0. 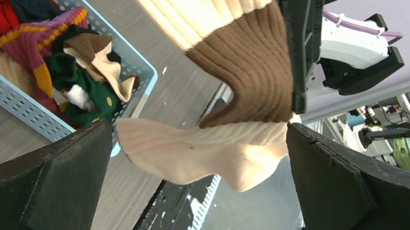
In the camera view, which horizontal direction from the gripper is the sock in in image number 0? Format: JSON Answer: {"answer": "left"}
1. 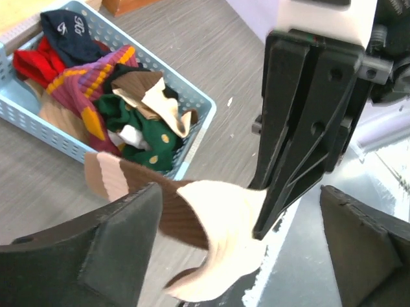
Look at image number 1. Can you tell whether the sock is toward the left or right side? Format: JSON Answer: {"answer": "left"}
